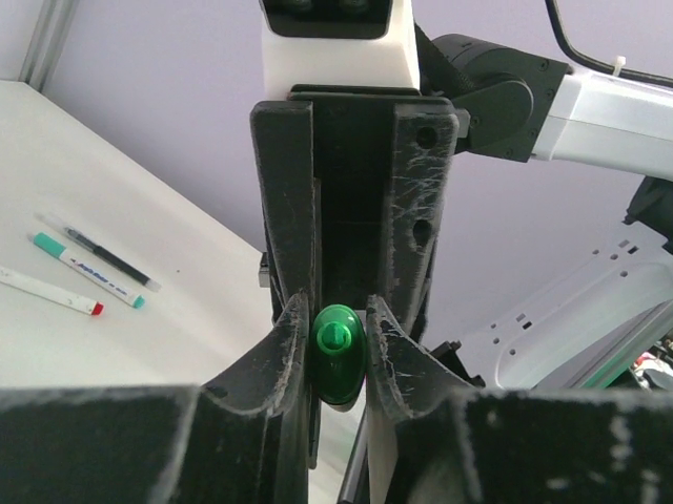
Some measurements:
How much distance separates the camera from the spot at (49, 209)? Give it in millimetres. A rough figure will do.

505 mm

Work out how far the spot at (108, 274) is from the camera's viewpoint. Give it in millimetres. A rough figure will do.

470 mm

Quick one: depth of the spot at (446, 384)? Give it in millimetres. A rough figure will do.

79 mm

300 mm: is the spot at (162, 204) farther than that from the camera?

yes

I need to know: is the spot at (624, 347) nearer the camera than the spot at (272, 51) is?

no

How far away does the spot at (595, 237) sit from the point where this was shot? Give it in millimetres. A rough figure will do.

650 mm

